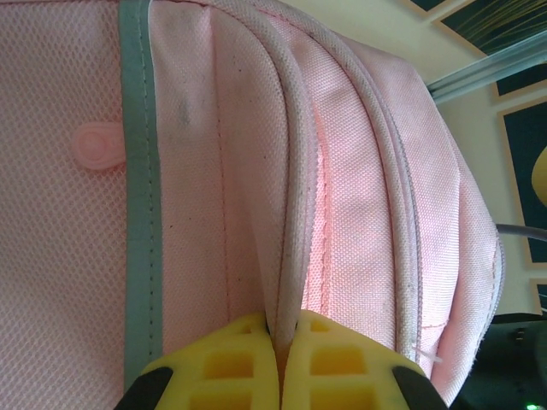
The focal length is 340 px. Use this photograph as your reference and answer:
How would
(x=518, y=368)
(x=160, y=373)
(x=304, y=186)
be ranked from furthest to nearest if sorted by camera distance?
(x=518, y=368), (x=304, y=186), (x=160, y=373)

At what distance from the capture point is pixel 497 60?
688 mm

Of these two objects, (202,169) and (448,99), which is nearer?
(202,169)

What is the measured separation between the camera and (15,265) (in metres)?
0.10

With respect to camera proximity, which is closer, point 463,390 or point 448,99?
point 463,390

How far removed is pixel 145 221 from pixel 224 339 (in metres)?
0.05

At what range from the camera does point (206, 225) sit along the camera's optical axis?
0.346 ft

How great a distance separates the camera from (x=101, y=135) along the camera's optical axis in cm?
10.3

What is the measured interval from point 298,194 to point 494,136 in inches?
31.35

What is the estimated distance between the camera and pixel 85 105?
0.10 metres

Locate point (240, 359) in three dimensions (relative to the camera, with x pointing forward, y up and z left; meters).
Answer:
(0.070, -0.032, 0.007)

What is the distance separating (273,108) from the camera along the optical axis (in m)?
0.09

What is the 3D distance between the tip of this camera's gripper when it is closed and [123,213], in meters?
0.06

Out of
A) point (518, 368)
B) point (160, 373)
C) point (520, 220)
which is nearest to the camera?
point (160, 373)

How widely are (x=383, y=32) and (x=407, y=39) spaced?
0.198ft

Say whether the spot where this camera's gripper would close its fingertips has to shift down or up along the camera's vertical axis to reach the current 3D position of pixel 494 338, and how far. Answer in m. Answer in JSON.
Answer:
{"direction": "down", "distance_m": 0.051}

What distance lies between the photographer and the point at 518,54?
66.3 centimetres

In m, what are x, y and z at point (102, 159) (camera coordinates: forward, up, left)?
(0.102, 0.015, 0.051)

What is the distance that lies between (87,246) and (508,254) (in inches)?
31.41

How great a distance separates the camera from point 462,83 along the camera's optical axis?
74.3 cm

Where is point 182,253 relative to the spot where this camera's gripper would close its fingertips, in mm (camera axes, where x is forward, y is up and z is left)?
(10, 20, 29)

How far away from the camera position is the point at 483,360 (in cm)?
21.4

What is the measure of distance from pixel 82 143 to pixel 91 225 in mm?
26

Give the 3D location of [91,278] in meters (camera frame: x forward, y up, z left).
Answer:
(0.100, -0.021, 0.054)

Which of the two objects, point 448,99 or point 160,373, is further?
point 448,99

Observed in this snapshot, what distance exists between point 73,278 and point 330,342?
7.7cm

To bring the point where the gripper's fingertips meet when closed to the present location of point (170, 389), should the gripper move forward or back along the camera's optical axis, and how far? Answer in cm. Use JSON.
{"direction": "back", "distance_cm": 3.7}
